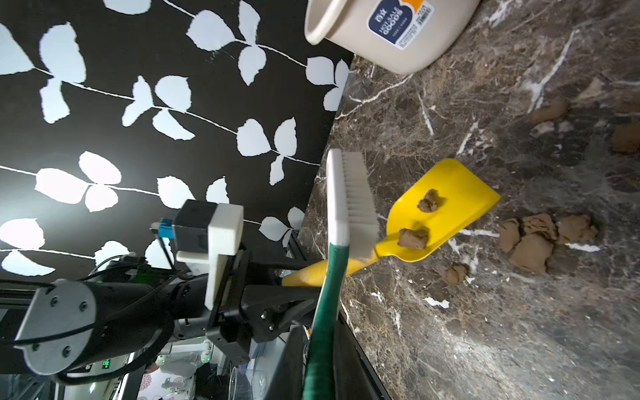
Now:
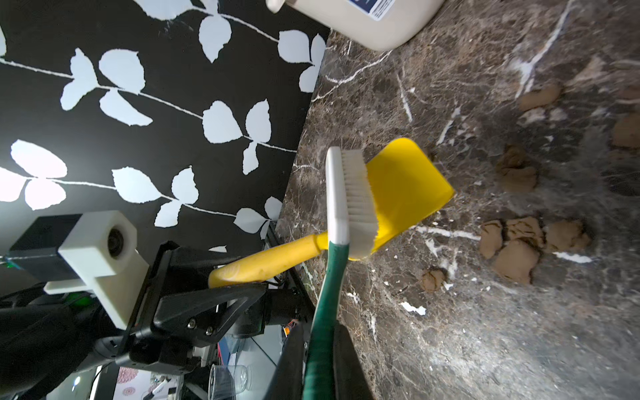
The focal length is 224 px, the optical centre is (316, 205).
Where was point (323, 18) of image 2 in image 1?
[354, 48]
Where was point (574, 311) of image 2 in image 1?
[586, 294]
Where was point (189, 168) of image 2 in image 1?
[222, 178]
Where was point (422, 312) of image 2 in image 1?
[446, 305]
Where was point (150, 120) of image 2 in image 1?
[193, 135]
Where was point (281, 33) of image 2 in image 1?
[309, 59]
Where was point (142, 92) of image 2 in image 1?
[188, 111]
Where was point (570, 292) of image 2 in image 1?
[582, 277]
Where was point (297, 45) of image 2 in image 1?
[324, 70]
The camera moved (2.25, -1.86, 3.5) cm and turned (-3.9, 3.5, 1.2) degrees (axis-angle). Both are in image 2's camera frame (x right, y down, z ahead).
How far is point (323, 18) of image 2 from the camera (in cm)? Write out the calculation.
Match in image 1: (354, 48)
Lens distortion: small, but non-square pixels can throw off triangulation
Estimated depth ≈ 27.4 cm
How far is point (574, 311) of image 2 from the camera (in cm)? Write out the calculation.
Match in image 1: (586, 294)
Lens distortion: small, but non-square pixels can throw off triangulation
Estimated depth ≈ 14.4 cm
